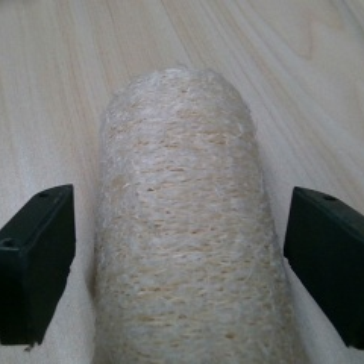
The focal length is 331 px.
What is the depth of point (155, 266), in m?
0.067
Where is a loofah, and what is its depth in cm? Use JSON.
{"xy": [179, 220], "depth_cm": 7.0}
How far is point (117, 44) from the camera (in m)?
0.151
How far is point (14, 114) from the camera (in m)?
0.139
